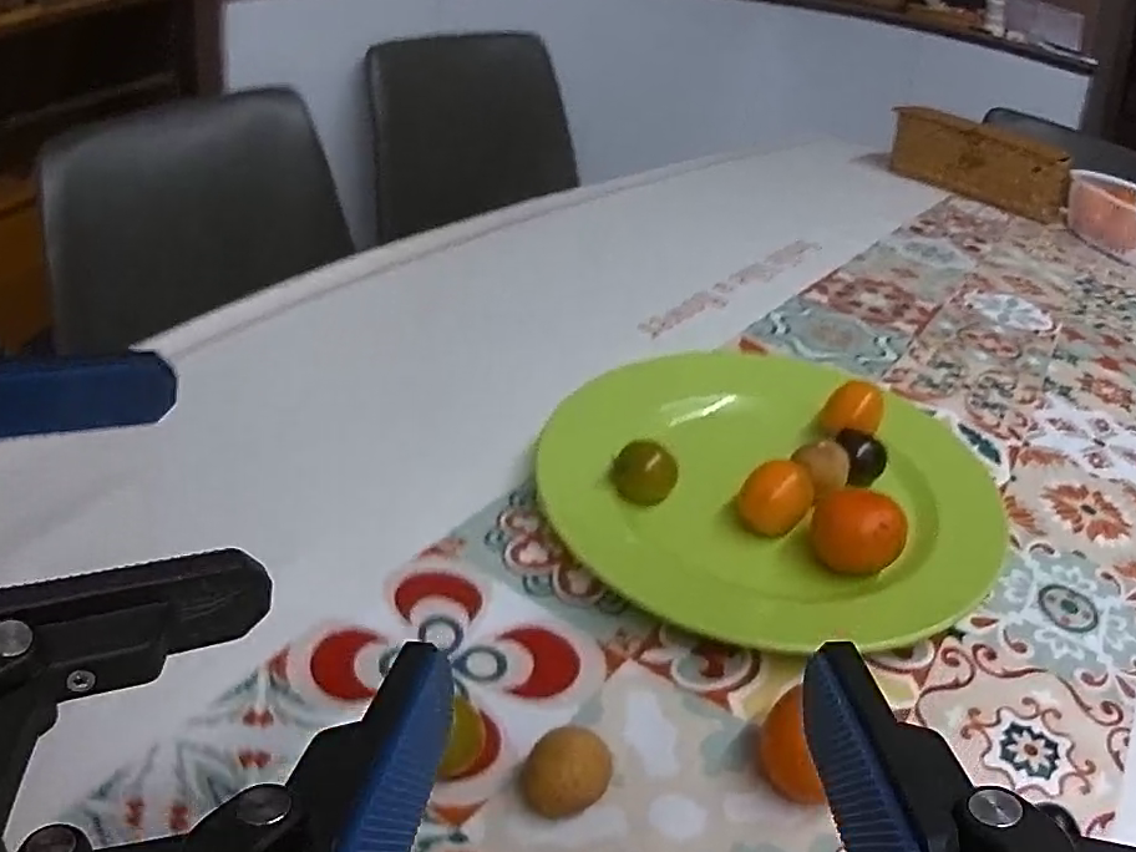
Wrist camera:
Give me the width of the orange tomato at column 855, row 527, please.
0.040 m

Tell me which of the orange tomato at column 855, row 527 and the woven box sits nearer to the lens.
The orange tomato

